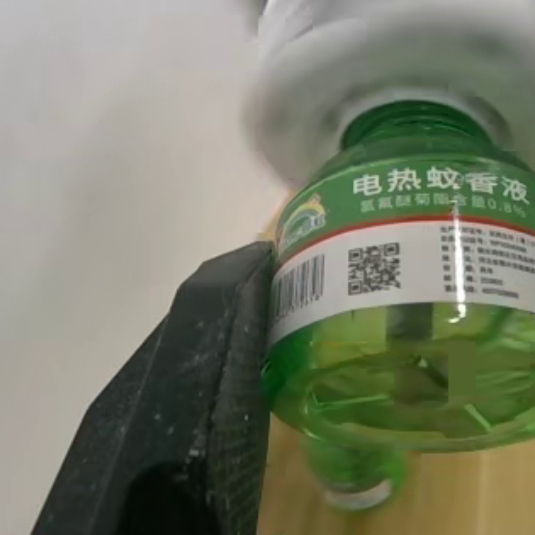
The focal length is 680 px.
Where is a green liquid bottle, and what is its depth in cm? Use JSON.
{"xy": [432, 332], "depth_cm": 6.9}
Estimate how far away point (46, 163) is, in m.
0.36
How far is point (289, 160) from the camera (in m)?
0.10
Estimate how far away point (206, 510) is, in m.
0.06
